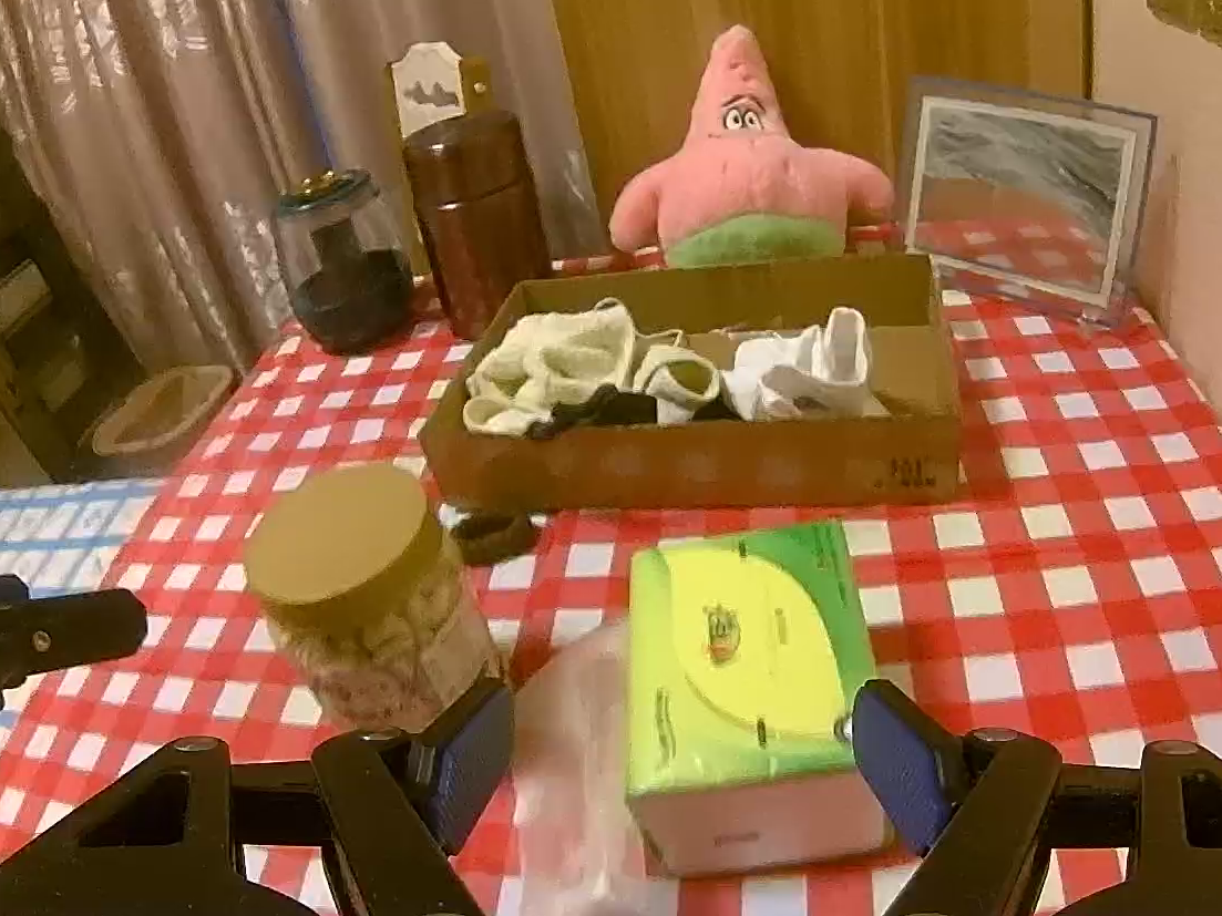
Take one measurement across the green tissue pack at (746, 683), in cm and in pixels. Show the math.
True size ≈ 14.5 cm
Endpoints: (735, 535), (761, 868)
Size in the image = sqrt((761 - 735)^2 + (868 - 535)^2) = 334 px
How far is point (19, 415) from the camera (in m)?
1.680
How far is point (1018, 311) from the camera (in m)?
0.635
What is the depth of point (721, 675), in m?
0.311
